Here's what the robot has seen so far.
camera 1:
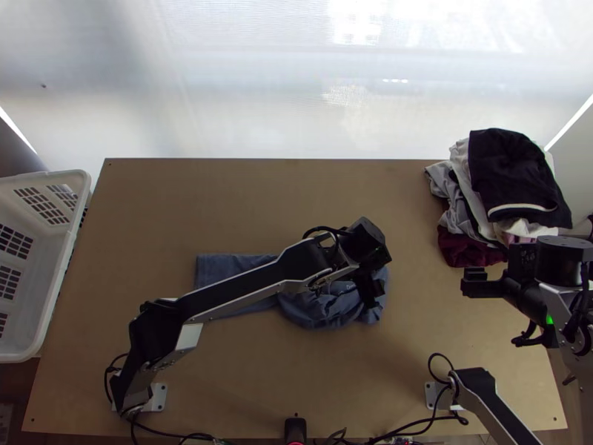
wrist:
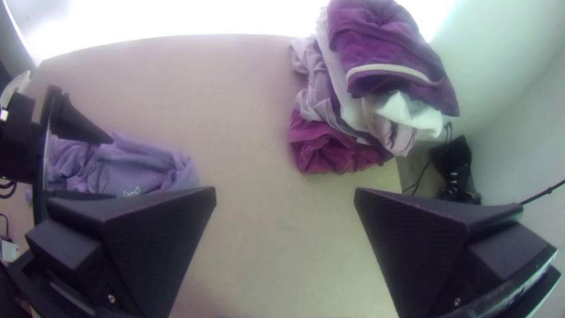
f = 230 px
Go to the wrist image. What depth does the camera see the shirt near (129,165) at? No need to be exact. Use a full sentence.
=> The shirt near (129,165) has a depth from the camera of 314 mm.
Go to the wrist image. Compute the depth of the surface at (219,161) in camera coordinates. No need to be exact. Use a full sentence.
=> From the look of it, the surface at (219,161) is 376 mm from the camera.
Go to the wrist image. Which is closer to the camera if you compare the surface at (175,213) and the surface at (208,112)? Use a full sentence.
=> When the surface at (175,213) and the surface at (208,112) are compared by distance to the camera, the closer is the surface at (175,213).
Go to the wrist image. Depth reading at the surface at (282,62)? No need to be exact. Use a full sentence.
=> The surface at (282,62) lies at roughly 480 mm from the camera.
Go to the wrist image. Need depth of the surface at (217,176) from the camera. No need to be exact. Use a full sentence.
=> The surface at (217,176) sits 365 mm from the camera.
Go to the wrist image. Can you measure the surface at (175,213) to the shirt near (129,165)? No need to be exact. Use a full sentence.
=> Between the surface at (175,213) and the shirt near (129,165), the distance is 323 mm.
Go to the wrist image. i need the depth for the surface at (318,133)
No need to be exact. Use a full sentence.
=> From where the picture was taken, the surface at (318,133) is about 362 mm away.
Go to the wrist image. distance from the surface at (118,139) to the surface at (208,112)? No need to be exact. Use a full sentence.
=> The direct distance between the surface at (118,139) and the surface at (208,112) works out to 185 mm.
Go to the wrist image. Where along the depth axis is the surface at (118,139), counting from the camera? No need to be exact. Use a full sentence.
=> Relative to the camera, the surface at (118,139) sits at a depth of 329 mm.
